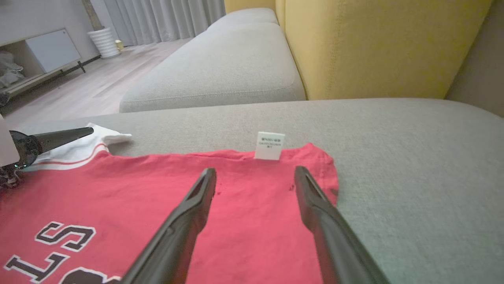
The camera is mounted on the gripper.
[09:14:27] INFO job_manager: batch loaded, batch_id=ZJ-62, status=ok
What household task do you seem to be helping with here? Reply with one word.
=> Folding
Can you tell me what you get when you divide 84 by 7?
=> Dividing 84 by 7 gives 12.
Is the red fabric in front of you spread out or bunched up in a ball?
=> Spread out
I need the width of the white label seen at x=269, y=145. No need to be exact. Spell it out.
=> Three centimetres
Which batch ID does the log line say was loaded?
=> ZJ-62
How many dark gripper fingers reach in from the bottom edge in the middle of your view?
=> Two dark gripper fingers reach in from the bottom edge.
Pick the farther one: the yellow backrest seen at x=374, y=47 or the white cabinet seen at x=50, y=49.
=> The white cabinet
